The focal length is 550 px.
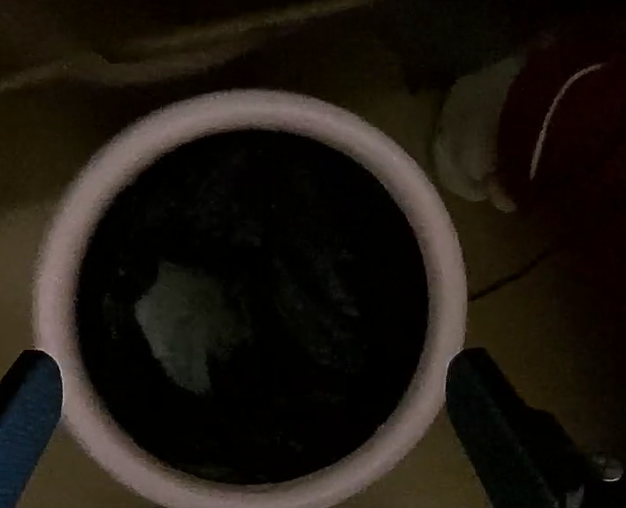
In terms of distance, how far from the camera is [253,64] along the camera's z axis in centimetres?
22.3

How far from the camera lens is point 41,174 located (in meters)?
0.319

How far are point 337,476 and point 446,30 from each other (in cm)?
22.5

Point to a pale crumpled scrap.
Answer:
[179,328]

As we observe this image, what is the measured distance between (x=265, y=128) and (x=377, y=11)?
0.065 m

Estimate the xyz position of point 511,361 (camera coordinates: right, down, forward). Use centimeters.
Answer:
(19.7, 10.8, 50.7)

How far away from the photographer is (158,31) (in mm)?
151

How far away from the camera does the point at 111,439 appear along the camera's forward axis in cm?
19.3

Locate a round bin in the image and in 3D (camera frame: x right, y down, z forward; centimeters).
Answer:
[69, 244], at (-9.1, -0.2, 18.9)

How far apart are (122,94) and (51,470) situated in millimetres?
353

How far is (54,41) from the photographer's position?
129 millimetres

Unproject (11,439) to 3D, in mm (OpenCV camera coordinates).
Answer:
(-52, 35, 82)

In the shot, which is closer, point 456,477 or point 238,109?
point 238,109

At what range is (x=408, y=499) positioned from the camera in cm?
49.5

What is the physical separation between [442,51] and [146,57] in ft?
0.690

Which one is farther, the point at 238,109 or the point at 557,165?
the point at 557,165

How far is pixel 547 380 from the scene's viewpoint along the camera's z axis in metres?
0.518

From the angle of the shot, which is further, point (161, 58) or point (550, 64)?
point (550, 64)

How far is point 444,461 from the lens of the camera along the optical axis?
1.656 feet
